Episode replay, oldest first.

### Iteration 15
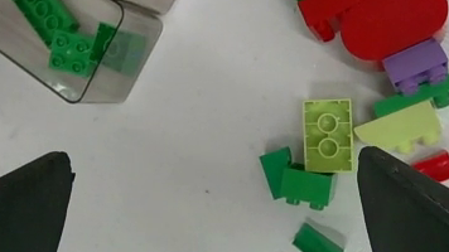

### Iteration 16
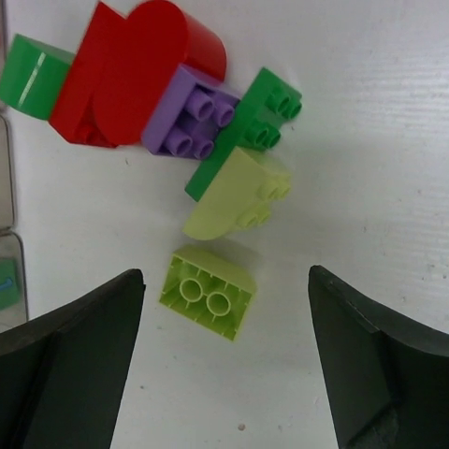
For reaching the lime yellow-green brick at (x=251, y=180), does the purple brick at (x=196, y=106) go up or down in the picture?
down
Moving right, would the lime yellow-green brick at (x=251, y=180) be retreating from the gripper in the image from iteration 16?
yes
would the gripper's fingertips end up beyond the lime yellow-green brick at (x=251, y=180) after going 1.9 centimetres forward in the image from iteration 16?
no
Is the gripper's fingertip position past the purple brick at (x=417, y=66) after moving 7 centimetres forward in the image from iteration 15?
no
